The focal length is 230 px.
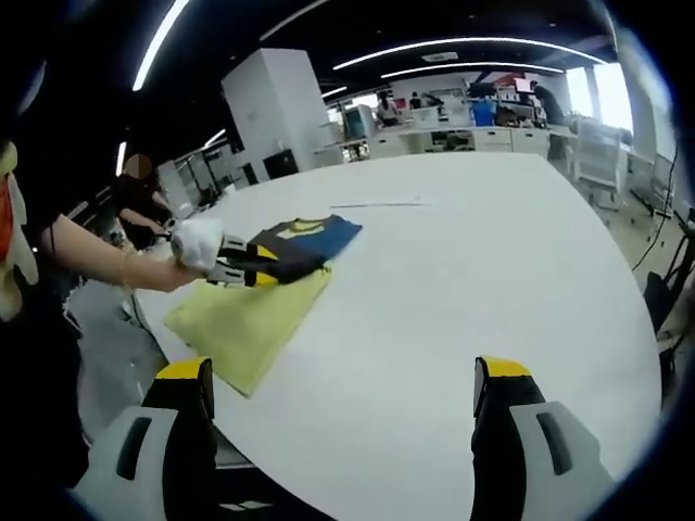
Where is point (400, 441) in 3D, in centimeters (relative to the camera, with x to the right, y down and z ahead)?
(4.8, 15.2, 14.7)

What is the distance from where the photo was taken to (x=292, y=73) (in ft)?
8.056

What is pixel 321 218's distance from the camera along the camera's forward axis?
0.611 meters

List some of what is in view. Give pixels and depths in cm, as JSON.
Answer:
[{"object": "white table", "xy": [456, 282], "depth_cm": 28.1}, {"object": "thin pale strip", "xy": [374, 204], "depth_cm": 58.6}]

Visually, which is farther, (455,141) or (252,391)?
(455,141)

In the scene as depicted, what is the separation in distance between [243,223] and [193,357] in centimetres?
62.6

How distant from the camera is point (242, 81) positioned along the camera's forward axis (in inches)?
92.36

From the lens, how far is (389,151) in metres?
2.275

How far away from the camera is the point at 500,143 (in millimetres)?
1587

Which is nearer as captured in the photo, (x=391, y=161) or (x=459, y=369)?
(x=459, y=369)

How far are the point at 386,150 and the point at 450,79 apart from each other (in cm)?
506.8

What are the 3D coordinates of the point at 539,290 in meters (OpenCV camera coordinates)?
(0.249, 0.037, 0.212)

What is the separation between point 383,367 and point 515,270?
0.728 ft

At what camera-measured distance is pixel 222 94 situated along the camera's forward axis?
261.7 centimetres

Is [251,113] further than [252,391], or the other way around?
[251,113]

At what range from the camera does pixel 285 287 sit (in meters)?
0.390

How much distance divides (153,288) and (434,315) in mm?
407

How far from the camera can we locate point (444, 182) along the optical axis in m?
0.586
